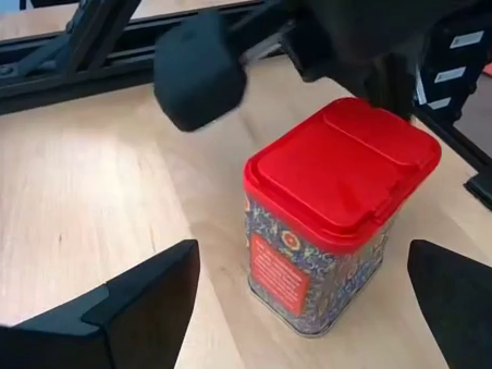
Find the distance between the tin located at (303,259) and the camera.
Estimated at 4.5 inches.
